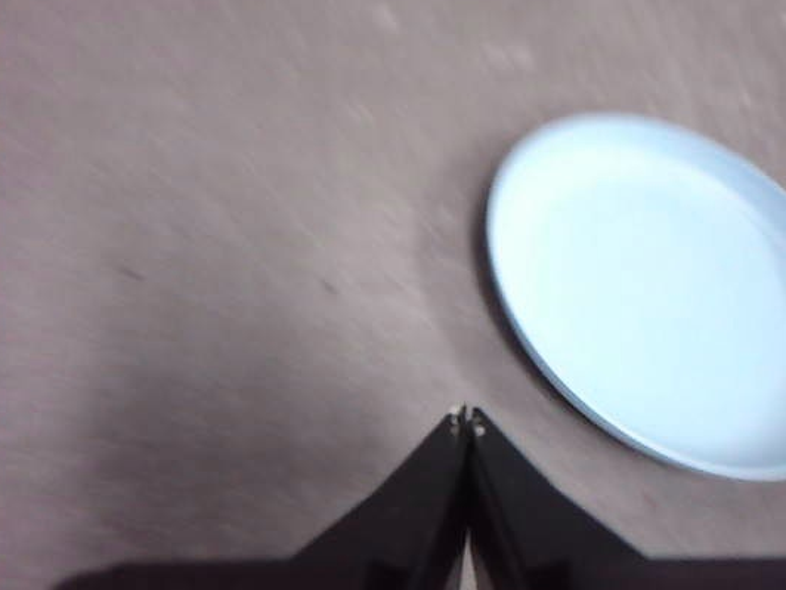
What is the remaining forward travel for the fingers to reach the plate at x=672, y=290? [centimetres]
Approx. 20.8 cm.

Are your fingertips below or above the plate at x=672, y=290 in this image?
Below.

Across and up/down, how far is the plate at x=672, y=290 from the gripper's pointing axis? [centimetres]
Right 10.1 cm; down 4.3 cm.

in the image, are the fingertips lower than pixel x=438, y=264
Yes.

